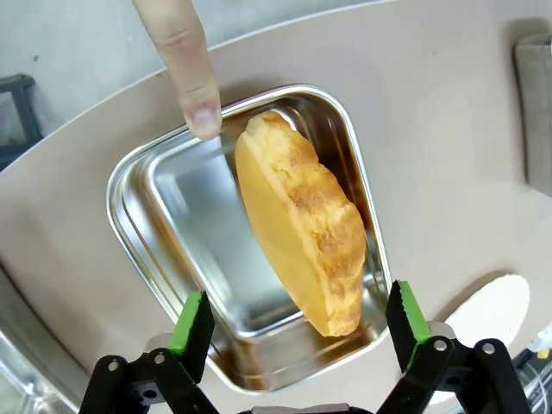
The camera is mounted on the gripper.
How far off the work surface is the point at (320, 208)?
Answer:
roughly 2.5 inches
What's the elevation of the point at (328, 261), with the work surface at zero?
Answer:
roughly 2.7 inches
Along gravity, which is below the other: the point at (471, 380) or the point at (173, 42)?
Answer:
the point at (173, 42)
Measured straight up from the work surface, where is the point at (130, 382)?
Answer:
roughly 4.8 inches
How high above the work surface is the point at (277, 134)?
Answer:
roughly 1.9 inches
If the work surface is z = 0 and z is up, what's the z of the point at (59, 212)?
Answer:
roughly 0.0 inches
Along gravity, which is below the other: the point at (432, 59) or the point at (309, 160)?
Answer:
the point at (432, 59)
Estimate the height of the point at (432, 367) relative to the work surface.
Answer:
roughly 5.8 inches
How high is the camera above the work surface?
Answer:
roughly 7.6 inches
